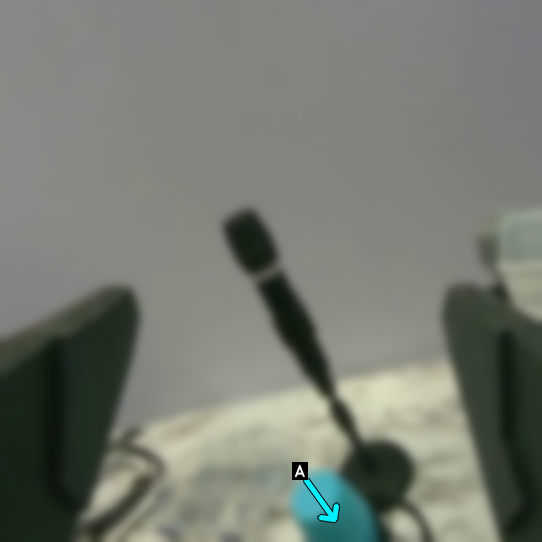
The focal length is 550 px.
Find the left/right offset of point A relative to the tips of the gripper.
Right 2.1 cm
